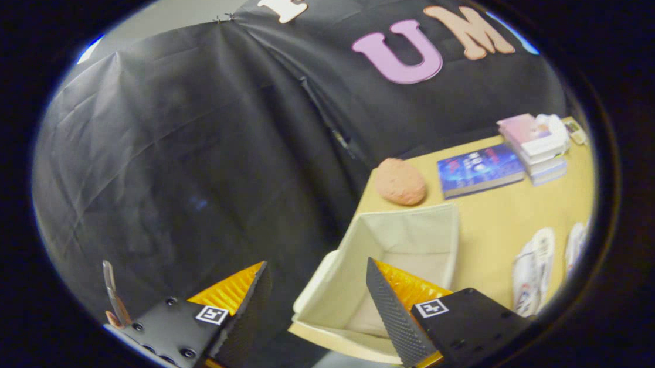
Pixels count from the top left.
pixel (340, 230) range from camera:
86.6 cm
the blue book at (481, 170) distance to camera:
41.6 cm
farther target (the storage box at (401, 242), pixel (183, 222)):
pixel (183, 222)
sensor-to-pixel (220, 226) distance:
49.0 cm
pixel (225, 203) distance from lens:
51.6 cm
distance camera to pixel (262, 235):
56.2 cm
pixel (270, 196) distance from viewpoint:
60.3 cm
